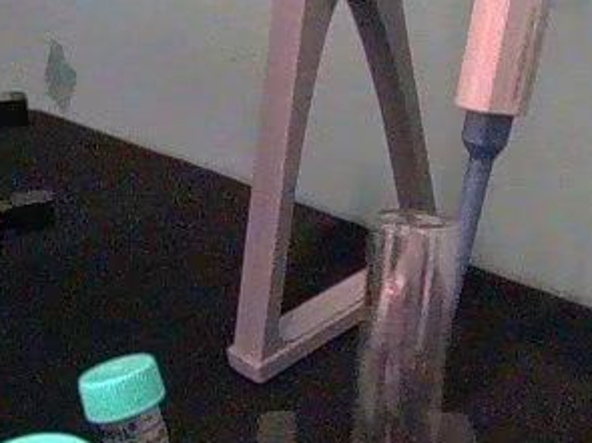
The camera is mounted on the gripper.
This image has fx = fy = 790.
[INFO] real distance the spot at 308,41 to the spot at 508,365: 19.9 centimetres
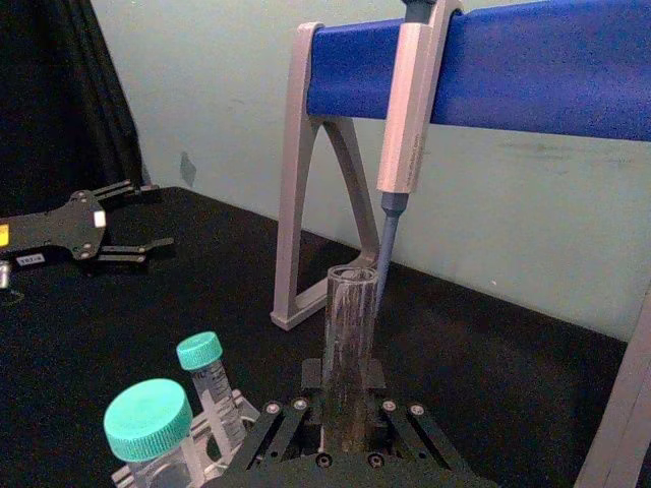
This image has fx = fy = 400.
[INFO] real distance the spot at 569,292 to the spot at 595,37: 25.2 centimetres
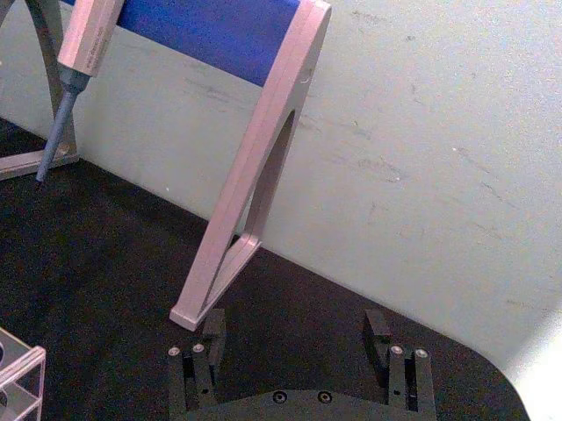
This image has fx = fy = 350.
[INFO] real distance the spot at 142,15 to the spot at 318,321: 32.8 centimetres
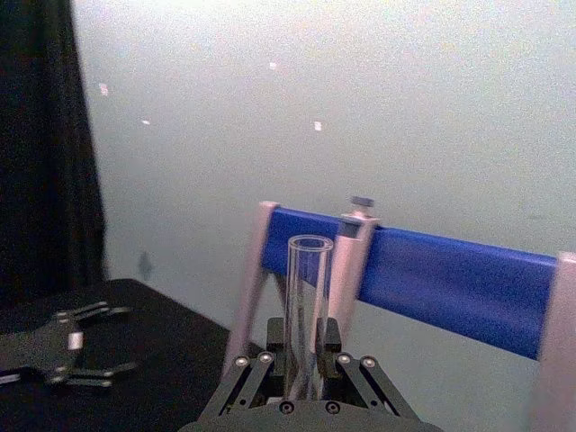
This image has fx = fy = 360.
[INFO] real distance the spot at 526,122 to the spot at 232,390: 34.4 centimetres
